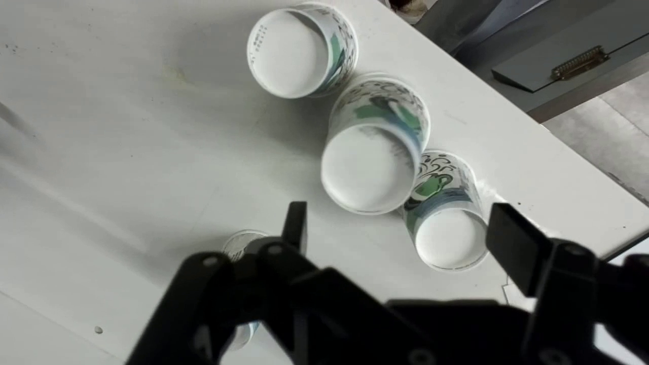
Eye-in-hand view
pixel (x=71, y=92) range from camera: 41 cm.
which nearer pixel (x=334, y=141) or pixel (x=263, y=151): Pixel (x=334, y=141).
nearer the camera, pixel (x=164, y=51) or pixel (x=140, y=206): Pixel (x=164, y=51).
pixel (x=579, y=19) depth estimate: 58 cm.
